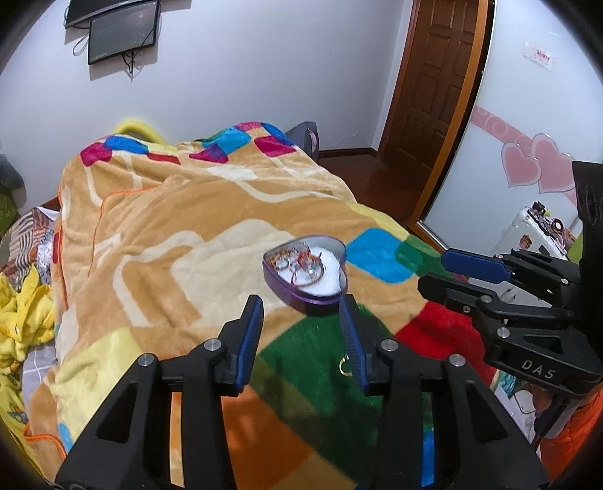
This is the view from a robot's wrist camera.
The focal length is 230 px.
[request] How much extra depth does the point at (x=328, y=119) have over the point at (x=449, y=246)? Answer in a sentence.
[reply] From the viewpoint, the point at (x=328, y=119) is farther than the point at (x=449, y=246) by approximately 52.2 cm.
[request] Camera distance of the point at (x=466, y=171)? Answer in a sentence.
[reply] The depth of the point at (x=466, y=171) is 89.2 cm.
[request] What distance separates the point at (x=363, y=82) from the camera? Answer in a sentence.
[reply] The point at (x=363, y=82) appears at a camera distance of 152.0 cm.
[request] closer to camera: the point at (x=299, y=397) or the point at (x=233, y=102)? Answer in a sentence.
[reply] Of the point at (x=299, y=397) and the point at (x=233, y=102), nearest the camera position is the point at (x=299, y=397).
